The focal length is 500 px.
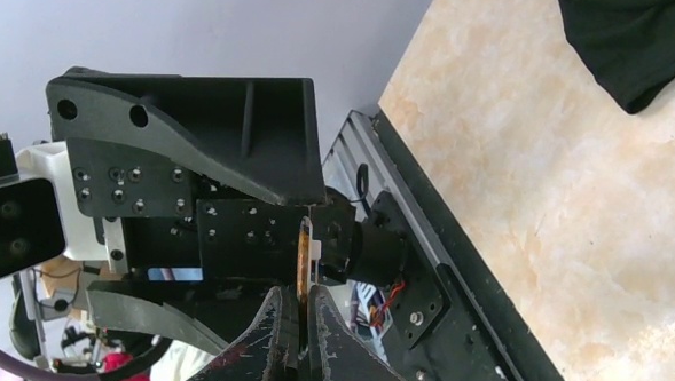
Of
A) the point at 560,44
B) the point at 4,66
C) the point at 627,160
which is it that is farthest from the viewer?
the point at 4,66

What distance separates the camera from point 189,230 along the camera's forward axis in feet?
0.738

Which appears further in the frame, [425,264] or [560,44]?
[425,264]

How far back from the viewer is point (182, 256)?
0.227 meters

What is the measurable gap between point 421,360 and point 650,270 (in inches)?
8.77

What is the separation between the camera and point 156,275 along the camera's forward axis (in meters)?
0.231

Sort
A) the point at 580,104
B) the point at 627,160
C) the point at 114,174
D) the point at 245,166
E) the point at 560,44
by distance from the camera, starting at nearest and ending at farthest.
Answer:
the point at 245,166 → the point at 114,174 → the point at 627,160 → the point at 580,104 → the point at 560,44

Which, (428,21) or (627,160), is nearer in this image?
(627,160)

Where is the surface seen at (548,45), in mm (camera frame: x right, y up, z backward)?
(182, 125, -444)

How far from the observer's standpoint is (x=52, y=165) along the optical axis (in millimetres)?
217

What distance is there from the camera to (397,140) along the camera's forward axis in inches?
25.65

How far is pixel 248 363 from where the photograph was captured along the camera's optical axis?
85 millimetres

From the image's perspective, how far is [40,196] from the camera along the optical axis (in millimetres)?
215

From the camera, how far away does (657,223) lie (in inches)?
12.31

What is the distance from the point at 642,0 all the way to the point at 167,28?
1.754 ft

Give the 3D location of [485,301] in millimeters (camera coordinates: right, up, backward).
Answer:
(128, -97, -430)

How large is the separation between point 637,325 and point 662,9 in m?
0.206

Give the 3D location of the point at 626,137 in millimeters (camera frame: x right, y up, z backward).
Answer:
(198, 36, -350)

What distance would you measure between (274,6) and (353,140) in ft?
0.702

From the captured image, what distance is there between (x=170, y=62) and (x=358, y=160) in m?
0.291

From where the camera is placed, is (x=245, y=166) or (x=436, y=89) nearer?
(x=245, y=166)

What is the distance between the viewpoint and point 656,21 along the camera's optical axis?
34.3 cm

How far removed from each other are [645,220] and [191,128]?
0.287 m
